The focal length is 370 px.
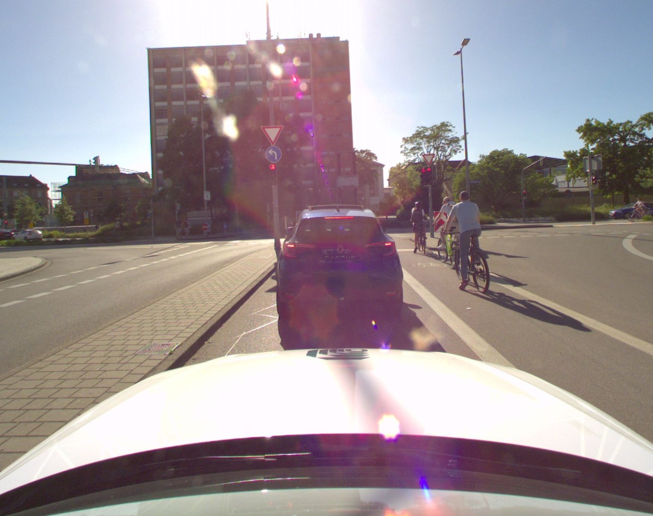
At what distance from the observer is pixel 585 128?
43.8 m

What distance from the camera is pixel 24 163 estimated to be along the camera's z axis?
859 inches

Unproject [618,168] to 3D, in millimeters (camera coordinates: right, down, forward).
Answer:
(33807, -10254, 41995)

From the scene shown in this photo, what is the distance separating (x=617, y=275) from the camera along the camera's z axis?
25.9 ft

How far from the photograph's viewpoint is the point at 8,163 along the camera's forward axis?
20982mm

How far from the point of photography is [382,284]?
5.01 m

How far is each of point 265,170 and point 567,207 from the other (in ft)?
126

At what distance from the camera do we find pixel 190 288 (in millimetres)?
7103

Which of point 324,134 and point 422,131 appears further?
point 324,134

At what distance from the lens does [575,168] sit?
46.2 meters

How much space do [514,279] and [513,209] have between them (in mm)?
42741

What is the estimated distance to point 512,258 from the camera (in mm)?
10667

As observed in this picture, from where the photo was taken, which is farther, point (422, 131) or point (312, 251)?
point (422, 131)

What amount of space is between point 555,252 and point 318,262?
9.82 metres

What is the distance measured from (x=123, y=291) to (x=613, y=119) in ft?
176

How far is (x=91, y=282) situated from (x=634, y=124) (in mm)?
58628

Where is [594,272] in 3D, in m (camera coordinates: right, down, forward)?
(5.91, 0.30, 8.31)

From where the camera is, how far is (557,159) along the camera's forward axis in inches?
2737

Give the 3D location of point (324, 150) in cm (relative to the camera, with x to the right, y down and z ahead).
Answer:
(-49, -2273, 7751)

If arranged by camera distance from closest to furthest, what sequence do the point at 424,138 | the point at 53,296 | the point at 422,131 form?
the point at 53,296, the point at 422,131, the point at 424,138

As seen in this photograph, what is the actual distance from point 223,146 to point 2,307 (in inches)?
1754

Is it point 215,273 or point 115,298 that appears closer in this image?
point 115,298

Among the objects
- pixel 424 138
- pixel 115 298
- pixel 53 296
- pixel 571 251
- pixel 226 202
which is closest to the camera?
pixel 115 298
